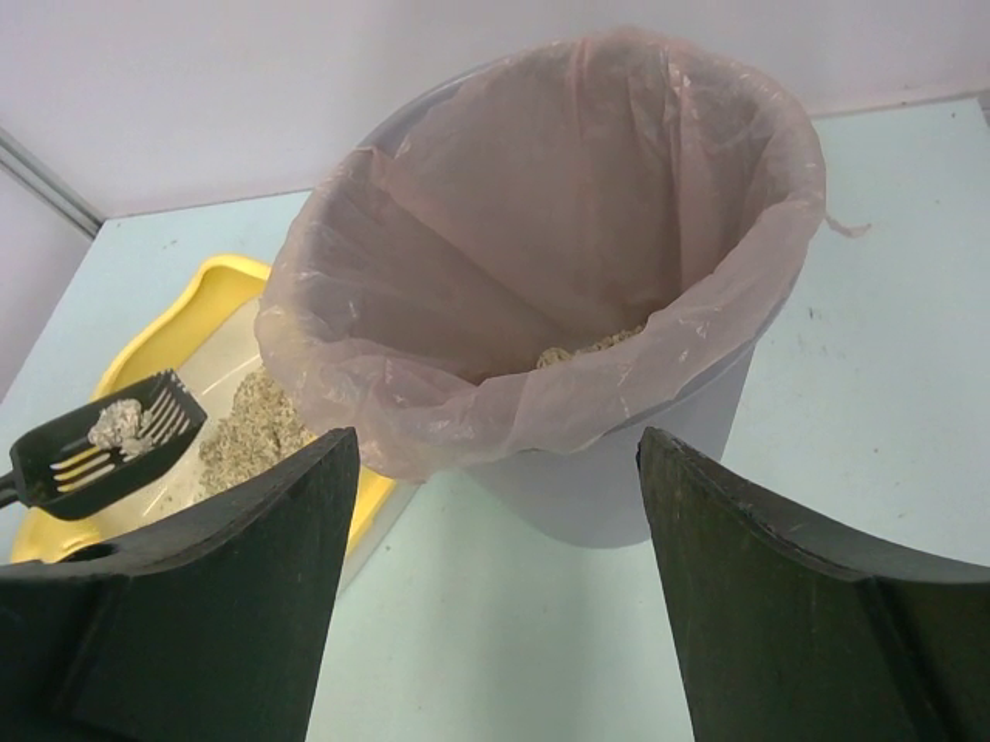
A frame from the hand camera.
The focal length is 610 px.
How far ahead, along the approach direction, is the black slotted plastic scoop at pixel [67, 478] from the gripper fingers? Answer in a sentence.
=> Looking down the gripper's axis, the fingertips are behind the black slotted plastic scoop at pixel [67, 478] by 11.5 cm.
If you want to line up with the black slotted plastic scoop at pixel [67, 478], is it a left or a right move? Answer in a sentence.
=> With the gripper as reference, the black slotted plastic scoop at pixel [67, 478] sits to the left.
